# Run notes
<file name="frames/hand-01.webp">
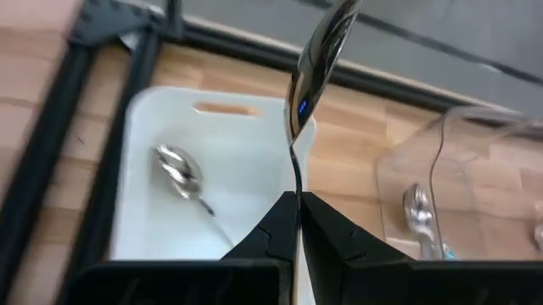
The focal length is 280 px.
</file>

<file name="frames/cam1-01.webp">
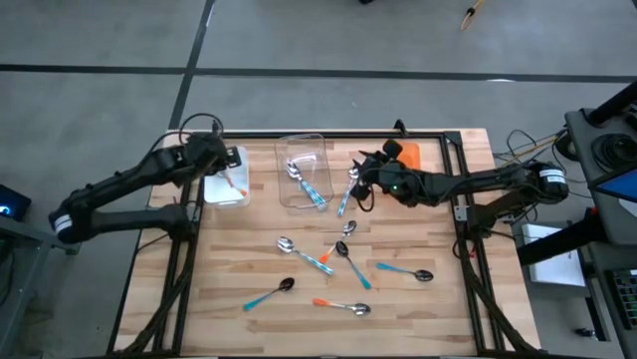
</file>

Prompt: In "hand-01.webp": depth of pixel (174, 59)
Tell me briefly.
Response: Depth: 29.4 centimeters.

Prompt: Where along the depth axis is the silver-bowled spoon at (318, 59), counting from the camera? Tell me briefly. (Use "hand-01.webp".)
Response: Estimated at 9.9 centimeters.

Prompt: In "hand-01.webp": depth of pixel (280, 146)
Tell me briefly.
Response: Depth: 29.7 centimeters.

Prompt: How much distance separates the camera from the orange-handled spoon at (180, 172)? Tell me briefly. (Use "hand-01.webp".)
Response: The depth is 23.7 centimeters.

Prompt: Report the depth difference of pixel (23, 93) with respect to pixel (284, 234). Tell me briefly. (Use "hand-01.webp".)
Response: 17.5 centimeters, approximately.

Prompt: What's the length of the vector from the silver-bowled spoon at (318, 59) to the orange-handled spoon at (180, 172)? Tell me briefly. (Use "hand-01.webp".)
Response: 17.6 centimeters or so.

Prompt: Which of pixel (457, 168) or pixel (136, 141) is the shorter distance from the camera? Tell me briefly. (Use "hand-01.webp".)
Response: pixel (136, 141)

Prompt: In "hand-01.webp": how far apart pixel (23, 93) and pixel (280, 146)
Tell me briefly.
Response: ~24.2 centimeters

